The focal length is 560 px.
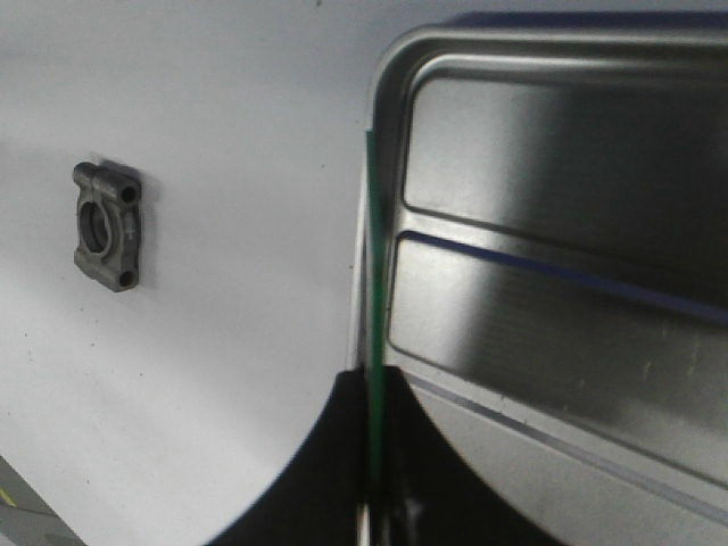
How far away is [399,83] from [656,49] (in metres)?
0.062

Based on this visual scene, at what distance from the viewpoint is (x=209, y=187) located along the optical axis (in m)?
0.219

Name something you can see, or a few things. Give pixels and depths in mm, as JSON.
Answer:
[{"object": "board", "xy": [373, 273], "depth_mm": 154}]

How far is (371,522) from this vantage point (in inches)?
4.00

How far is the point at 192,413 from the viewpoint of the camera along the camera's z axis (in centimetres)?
26.0

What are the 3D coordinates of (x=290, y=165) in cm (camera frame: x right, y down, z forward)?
(-2.4, -3.2, 19.0)

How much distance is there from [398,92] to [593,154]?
0.053 meters

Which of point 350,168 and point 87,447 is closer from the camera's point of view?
point 350,168

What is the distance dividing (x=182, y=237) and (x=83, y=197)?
61 mm

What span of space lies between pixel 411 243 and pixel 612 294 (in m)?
0.055

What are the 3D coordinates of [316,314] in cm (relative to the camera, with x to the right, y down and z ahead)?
(-1.5, 1.9, 19.6)

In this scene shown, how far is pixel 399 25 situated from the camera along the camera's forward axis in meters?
0.154

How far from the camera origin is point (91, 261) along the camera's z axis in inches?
10.45

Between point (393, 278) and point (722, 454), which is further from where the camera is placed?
point (393, 278)

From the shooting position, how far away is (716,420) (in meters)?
0.122

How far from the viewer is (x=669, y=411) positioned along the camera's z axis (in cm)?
12.7

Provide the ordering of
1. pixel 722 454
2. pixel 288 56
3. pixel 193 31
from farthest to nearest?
1. pixel 193 31
2. pixel 288 56
3. pixel 722 454

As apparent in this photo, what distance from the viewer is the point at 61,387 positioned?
348mm
